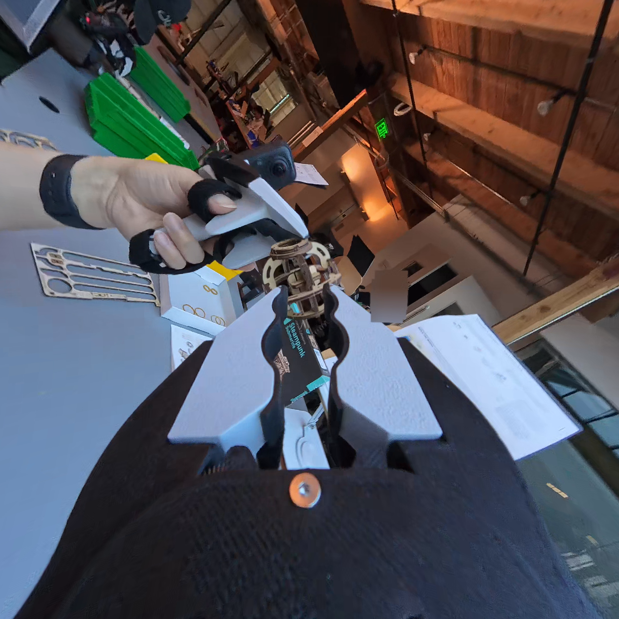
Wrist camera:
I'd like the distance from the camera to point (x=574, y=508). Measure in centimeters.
279.0
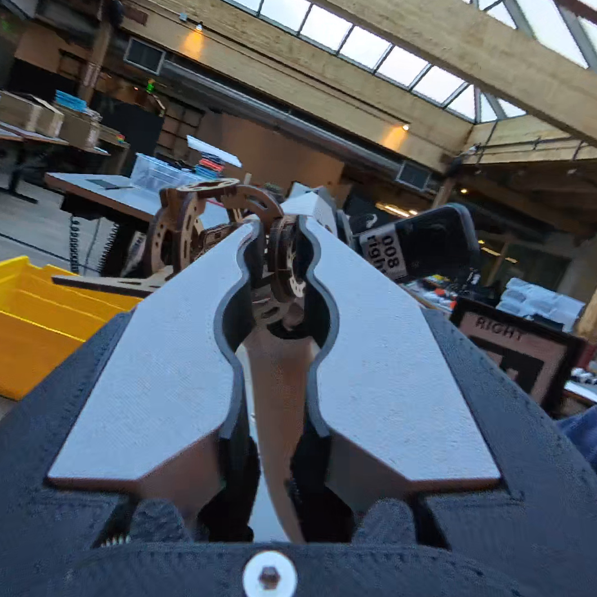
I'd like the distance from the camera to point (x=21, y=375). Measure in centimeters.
51.0
